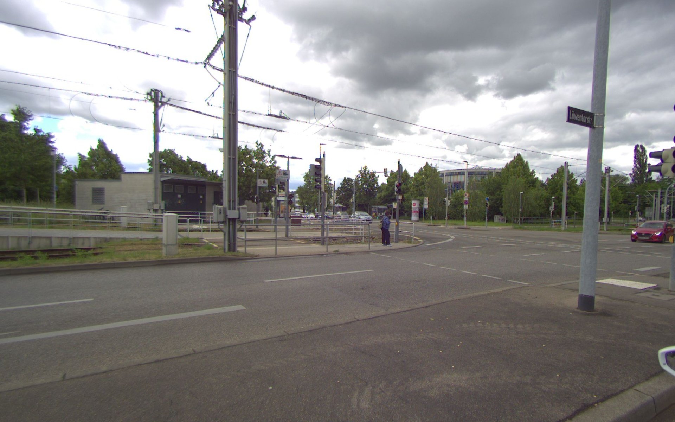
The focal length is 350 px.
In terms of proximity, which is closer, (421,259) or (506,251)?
(421,259)

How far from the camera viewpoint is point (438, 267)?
30.3ft

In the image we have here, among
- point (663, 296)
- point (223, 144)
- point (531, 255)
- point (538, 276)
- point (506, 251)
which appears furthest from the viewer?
point (506, 251)

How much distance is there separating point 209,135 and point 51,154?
1403cm

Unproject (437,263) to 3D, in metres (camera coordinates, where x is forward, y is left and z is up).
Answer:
(10.05, -2.83, -1.39)

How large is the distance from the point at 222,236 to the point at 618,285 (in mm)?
10429

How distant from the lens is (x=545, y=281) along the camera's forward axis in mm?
7478

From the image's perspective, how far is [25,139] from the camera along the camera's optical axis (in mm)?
25140

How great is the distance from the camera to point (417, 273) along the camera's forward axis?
8.31m

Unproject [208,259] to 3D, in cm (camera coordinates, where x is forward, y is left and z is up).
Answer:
(986, 375, -125)

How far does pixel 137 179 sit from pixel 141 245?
17032 mm

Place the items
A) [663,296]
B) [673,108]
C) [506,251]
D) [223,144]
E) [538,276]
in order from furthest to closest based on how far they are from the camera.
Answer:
[506,251] > [223,144] > [538,276] > [673,108] > [663,296]

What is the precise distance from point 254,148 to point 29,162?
16.1 meters

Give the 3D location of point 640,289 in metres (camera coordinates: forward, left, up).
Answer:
(6.92, -6.00, -1.46)

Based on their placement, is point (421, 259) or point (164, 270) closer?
point (164, 270)

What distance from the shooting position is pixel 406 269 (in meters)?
8.74

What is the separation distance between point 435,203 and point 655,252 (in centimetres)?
4969

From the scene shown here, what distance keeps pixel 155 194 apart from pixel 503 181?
194 feet

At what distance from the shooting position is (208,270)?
26.9ft

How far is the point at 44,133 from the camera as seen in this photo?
1031 inches

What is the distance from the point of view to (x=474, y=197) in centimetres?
5500

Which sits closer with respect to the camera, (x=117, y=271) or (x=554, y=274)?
(x=117, y=271)

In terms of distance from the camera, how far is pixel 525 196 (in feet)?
178
